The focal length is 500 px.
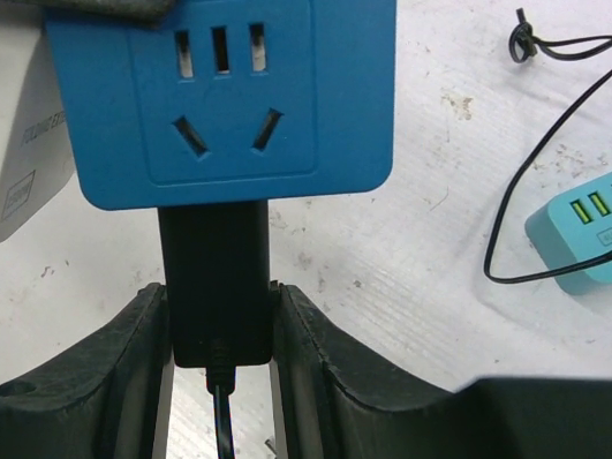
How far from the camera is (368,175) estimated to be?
0.313ft

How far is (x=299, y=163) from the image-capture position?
0.306 ft

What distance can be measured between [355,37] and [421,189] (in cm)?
23.2

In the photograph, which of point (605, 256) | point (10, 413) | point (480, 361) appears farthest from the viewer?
point (480, 361)

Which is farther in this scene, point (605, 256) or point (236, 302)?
point (605, 256)

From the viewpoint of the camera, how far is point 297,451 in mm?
102

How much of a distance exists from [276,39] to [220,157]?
0.023m

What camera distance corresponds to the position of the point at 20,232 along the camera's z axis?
320 millimetres

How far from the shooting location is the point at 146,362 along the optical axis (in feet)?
0.328

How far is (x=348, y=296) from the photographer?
0.294 meters

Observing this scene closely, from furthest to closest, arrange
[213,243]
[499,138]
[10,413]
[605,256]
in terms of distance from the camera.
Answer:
[499,138] > [605,256] > [213,243] > [10,413]

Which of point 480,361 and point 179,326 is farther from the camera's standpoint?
point 480,361

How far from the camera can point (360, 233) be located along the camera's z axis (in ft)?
0.998

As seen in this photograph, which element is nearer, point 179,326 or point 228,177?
point 228,177

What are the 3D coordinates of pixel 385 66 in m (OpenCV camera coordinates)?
(0.013, -0.028, 0.088)

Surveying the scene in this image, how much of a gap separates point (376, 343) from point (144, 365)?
0.669 ft

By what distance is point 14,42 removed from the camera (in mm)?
82

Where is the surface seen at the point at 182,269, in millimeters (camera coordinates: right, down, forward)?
(-30, 10, 119)

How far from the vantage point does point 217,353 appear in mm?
126

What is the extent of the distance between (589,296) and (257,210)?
0.775ft

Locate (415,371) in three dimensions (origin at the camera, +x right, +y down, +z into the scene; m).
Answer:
(0.058, 0.077, 0.280)

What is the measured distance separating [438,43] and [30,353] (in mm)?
329

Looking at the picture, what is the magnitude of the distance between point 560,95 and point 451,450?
0.324m
